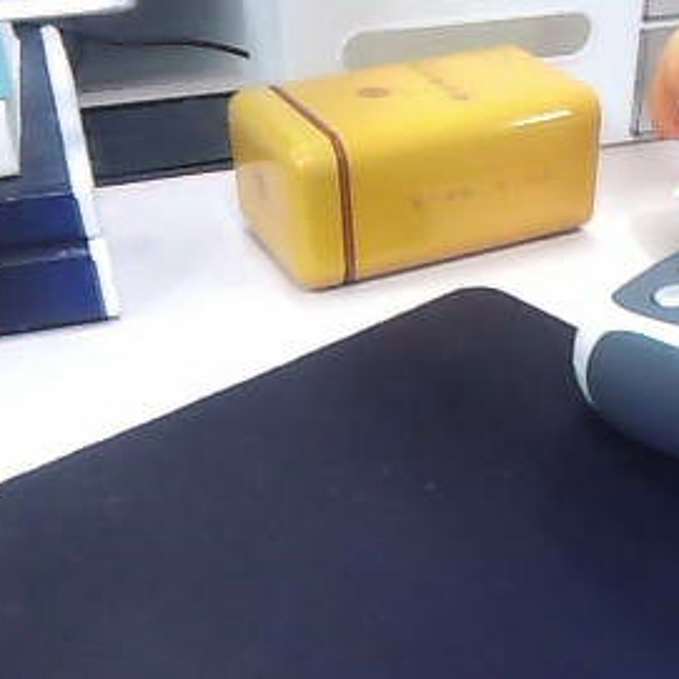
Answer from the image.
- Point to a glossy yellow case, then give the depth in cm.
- (412, 161), 44 centimetres
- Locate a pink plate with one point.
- There isn't a pink plate in this view.
